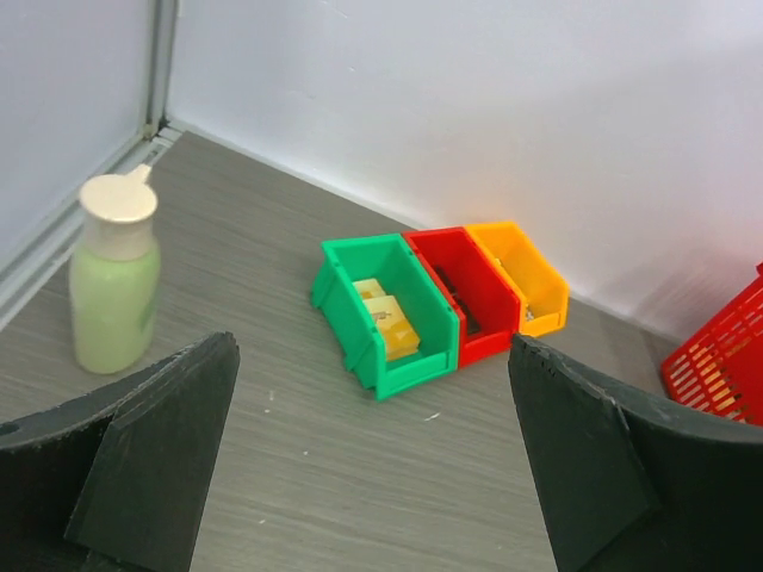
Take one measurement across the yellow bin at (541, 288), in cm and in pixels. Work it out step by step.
Physical span ~ 18.4 cm
Edges: (498, 223), (555, 331)
Apparent span = sqrt((555 - 498)**2 + (331 - 223)**2) = 122 px
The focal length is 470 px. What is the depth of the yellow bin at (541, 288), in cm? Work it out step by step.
Depth = focal length * physical span / apparent span = 470 * 18.4 / 122 = 70.9 cm
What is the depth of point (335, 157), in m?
0.729
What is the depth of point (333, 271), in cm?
51.4
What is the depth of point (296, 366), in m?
0.504
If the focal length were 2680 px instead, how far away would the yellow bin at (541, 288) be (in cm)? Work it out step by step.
Depth = focal length * physical span / apparent span = 2680 * 18.4 / 122 = 404.2 cm
